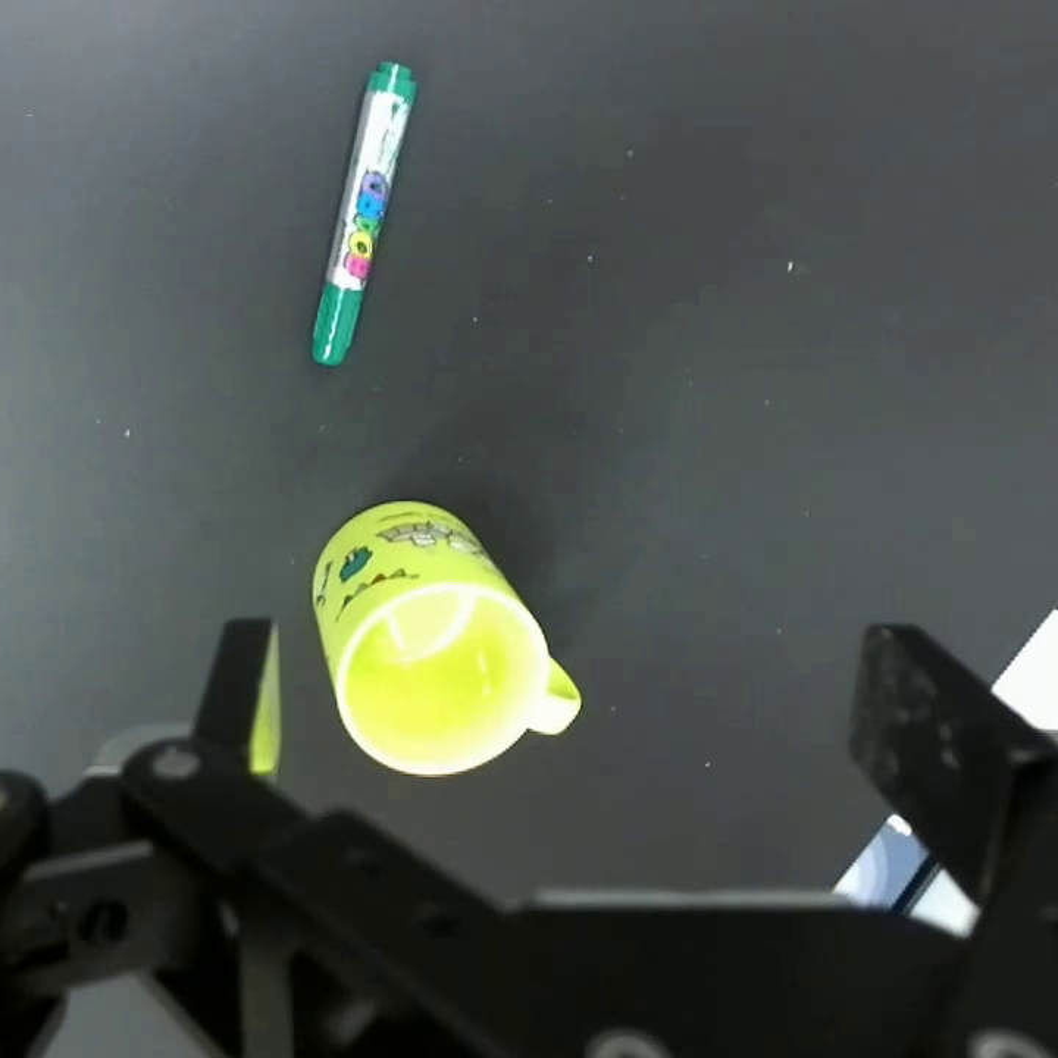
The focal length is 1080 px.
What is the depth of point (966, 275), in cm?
50.9
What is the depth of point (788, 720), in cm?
58.9
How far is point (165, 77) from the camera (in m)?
0.419
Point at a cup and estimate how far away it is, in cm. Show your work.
Position in the image: (438, 663)
Opposite edges: (351, 518), (490, 761)
Size in the image = √((490 − 351)² + (761 − 518)²) = 280 px
Physical size ≈ 12.2 cm
Distance = focal length × physical size ÷ size in the image = 1080 × 12.2 ÷ 280 = 47.1 cm
